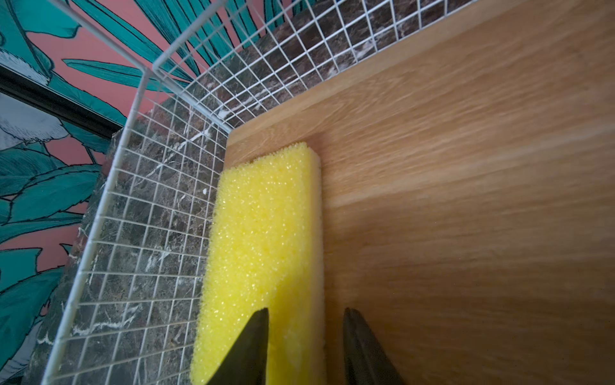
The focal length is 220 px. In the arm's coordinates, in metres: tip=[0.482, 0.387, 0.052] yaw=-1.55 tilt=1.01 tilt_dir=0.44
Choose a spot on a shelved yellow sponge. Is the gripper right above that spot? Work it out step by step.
Shelved yellow sponge: pixel (263, 233)
Going straight down, the gripper lands at: (302, 323)
Offset right in the image ≈ -0.022 m
Offset up in the image ≈ 0.039 m
Image right, in the arm's axes = (cos(yaw), sin(yaw)) = (cos(-1.55), sin(-1.55)) = (0.021, -1.000)
Image up, in the arm's axes = (-sin(yaw), cos(yaw)) = (1.000, 0.021)
Move = offset right · image right + offset up · image up = -0.022 · (0.021, -1.000) + 0.039 · (1.000, 0.021) = (0.039, 0.023) m
Goal = tip + move = (0.482, 0.387) + (0.039, 0.023) = (0.521, 0.410) m
Length of the move = √(0.039² + 0.023²) = 0.045 m
Lined up (within 0.02 m)? 0.045 ≥ 0.02, so no
